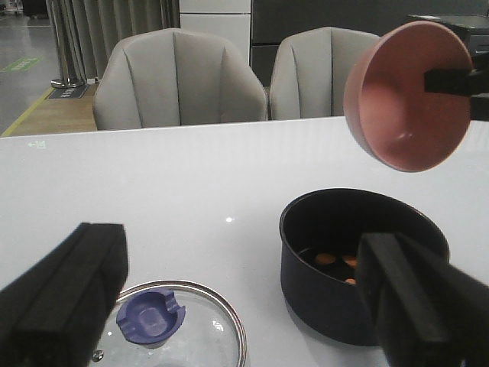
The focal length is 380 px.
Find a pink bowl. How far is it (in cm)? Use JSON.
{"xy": [408, 126], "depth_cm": 39.6}
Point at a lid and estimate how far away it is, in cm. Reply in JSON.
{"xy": [186, 332], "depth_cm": 39.2}
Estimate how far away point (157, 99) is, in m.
1.10
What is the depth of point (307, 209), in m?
0.47
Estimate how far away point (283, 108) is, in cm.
111.5
